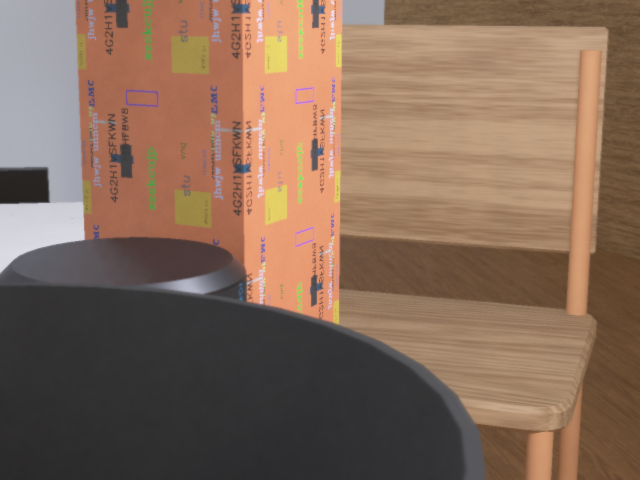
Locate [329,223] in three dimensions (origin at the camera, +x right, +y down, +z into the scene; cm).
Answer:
(0.4, -0.6, 41.1)

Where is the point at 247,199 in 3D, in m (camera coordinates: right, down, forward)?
(-0.024, -0.013, 0.357)

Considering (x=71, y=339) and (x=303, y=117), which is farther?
(x=303, y=117)

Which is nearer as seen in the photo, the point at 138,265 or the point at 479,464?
the point at 479,464

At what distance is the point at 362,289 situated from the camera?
11.406 ft

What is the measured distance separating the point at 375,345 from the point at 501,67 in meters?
1.297

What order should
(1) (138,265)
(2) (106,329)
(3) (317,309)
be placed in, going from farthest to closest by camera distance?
(3) (317,309) > (1) (138,265) > (2) (106,329)

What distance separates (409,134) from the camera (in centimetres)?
153.6

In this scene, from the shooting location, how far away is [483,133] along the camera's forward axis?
4.930 feet

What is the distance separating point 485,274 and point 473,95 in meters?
2.241

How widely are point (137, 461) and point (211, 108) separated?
125mm

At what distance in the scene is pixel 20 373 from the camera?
0.280 meters

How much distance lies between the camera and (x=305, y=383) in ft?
0.819

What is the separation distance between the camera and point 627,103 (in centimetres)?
390.8

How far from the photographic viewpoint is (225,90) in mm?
351

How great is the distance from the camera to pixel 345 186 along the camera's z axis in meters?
1.581

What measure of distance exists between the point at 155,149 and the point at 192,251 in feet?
0.155

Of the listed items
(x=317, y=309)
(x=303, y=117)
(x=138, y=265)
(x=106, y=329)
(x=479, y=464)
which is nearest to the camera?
(x=479, y=464)

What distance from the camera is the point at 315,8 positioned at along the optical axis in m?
0.384

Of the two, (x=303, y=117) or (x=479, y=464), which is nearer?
(x=479, y=464)

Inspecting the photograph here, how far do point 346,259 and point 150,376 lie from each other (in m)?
3.625

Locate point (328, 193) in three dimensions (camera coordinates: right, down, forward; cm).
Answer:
(0.3, -1.7, 40.7)

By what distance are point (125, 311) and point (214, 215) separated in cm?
9.2
